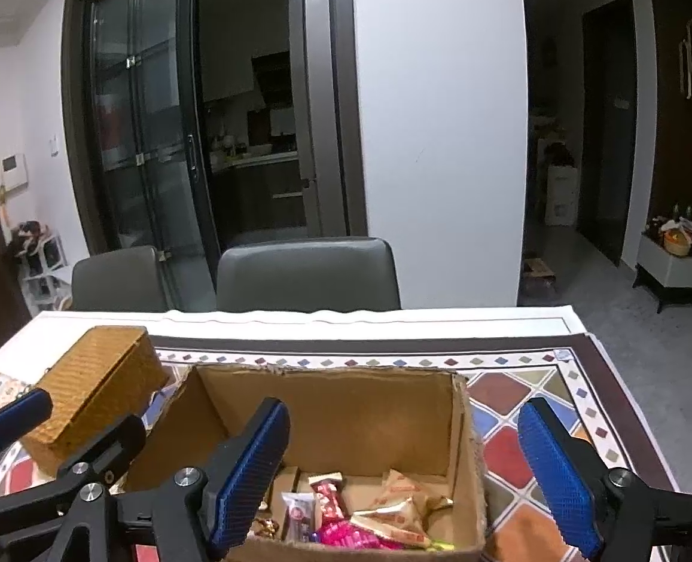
The spot at (276, 259) appears at a camera distance of 0.723 m.
Comparing the spot at (408, 81) and the spot at (331, 318), the more distant object is the spot at (408, 81).
Relative to the camera, the spot at (670, 134) sits at a depth of 1.463 m.
The distance from the camera to the spot at (437, 31) is 1.022 m.
Going straight from the spot at (408, 81) to the spot at (670, 134) covers 1.783 m.
